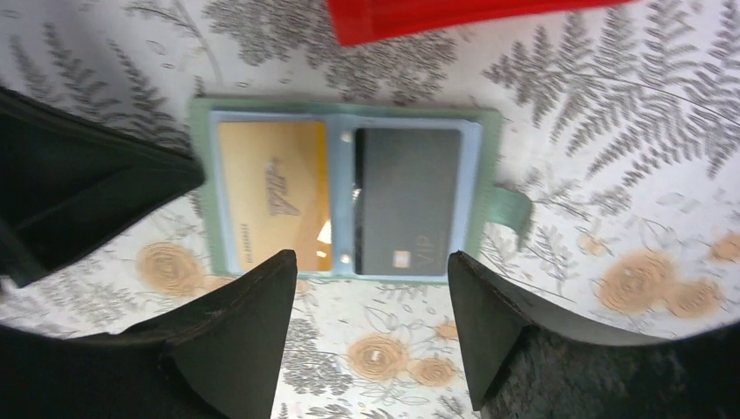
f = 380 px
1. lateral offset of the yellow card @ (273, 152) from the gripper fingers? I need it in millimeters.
Approximately 51 mm left.
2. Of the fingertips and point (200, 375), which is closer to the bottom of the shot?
Point (200, 375) is closer to the bottom edge than the fingertips.
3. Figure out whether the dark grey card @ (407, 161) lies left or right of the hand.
That's right.
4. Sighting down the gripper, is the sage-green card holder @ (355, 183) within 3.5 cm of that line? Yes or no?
Yes
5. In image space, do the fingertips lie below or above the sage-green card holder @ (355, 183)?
The fingertips appear below the sage-green card holder @ (355, 183) in the photo.
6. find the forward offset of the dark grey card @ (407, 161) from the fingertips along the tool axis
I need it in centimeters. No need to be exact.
About 6 cm, forward only.
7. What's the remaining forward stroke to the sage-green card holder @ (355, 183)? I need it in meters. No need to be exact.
0.06 m in the pointing direction.
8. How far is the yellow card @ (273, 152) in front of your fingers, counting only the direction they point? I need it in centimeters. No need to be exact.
The yellow card @ (273, 152) is 7 cm ahead.
